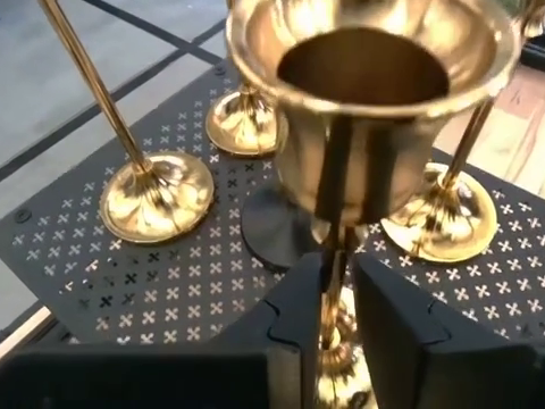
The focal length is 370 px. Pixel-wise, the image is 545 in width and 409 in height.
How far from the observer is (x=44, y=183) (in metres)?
1.601

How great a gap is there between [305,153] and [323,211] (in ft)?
0.054

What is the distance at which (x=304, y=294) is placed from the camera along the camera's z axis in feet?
0.252

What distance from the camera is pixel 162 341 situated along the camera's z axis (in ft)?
0.632

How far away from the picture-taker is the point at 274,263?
0.655 feet

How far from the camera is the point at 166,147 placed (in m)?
0.270

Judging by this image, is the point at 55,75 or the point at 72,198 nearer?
the point at 72,198

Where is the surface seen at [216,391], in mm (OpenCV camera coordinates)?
(-5, 18, 36)

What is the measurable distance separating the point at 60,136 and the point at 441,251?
1.920m

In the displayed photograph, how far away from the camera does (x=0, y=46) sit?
7.447ft

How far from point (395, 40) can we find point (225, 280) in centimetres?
15.7

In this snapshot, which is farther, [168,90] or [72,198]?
[168,90]

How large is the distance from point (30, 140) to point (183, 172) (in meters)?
1.872

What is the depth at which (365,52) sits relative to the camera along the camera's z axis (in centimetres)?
8.8

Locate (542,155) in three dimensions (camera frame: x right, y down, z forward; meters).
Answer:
(0.319, -0.059, 0.406)

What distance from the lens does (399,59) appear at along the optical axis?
0.085 m

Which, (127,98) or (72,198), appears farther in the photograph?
(127,98)

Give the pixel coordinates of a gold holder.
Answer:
(366, 103)
